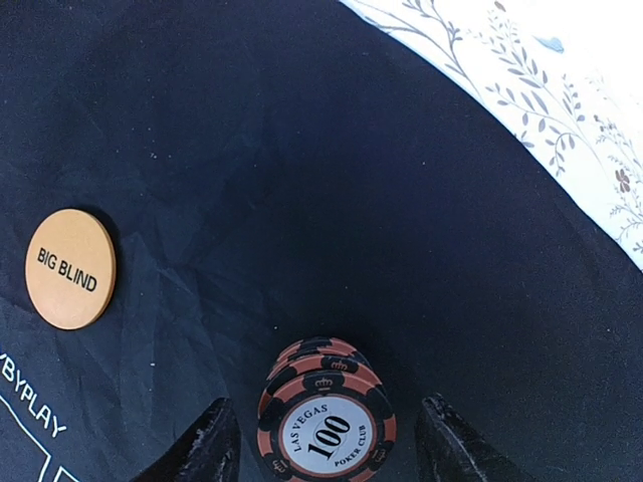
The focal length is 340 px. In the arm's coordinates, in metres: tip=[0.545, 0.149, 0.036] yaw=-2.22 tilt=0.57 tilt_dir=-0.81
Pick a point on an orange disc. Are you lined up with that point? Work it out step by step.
Orange disc: pixel (70, 265)
Where the gripper would land: (327, 414)
Gap right in the image ≈ -0.099 m
Gap up in the image ≈ 0.046 m
Image right, in the arm's axes = (cos(yaw), sin(yaw)) = (cos(-2.22), sin(-2.22)) = (-0.605, -0.797)
Image up, in the arm's axes = (-sin(yaw), cos(yaw)) = (0.797, -0.605)
Move = gap right · image right + gap up · image up = -0.099 · (-0.605, -0.797) + 0.046 · (0.797, -0.605) = (0.097, 0.051) m
Goal = tip + move = (0.545, 0.149) + (0.097, 0.051) = (0.642, 0.200) m
Distance to move = √(0.097² + 0.051²) = 0.110 m
Lined up (within 0.02 m)? 0.110 ≥ 0.02, so no
